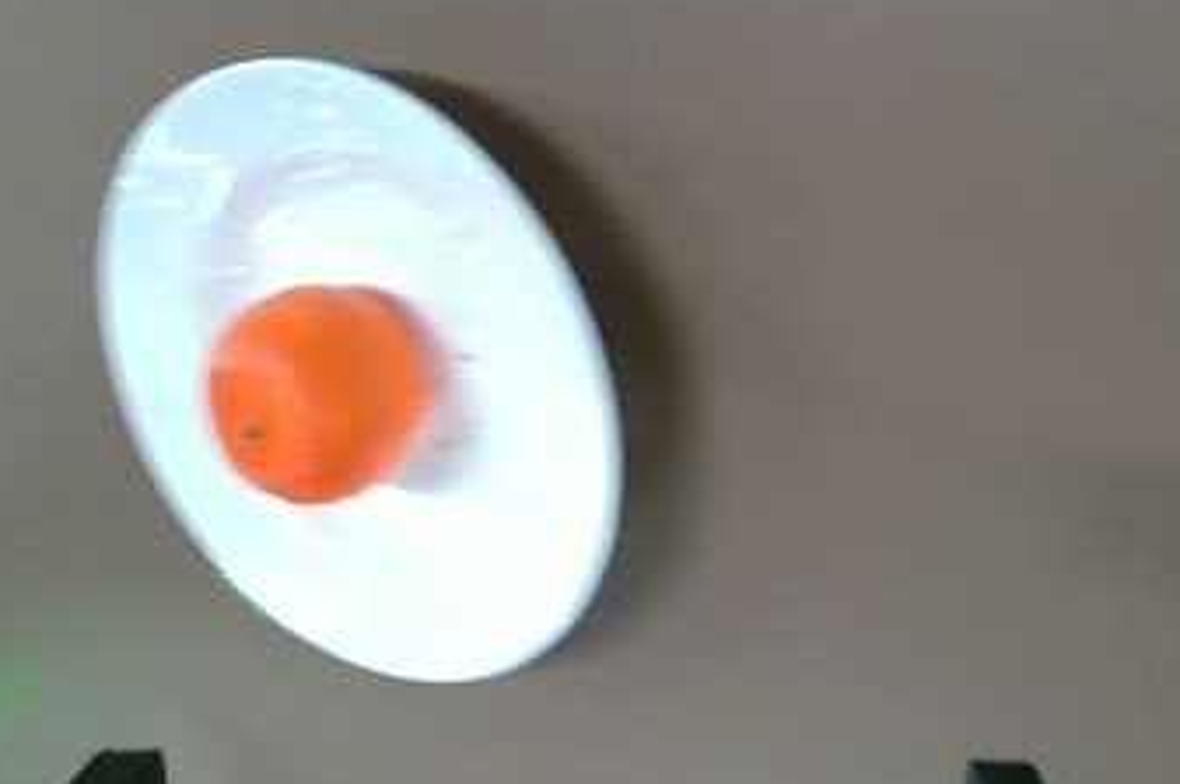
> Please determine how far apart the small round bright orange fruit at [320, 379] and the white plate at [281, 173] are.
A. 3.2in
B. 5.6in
A.
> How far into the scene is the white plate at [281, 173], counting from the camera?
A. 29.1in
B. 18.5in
B.
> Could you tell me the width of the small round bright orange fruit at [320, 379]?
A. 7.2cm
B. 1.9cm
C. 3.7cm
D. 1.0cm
A.
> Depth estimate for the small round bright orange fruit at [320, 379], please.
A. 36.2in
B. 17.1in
B.
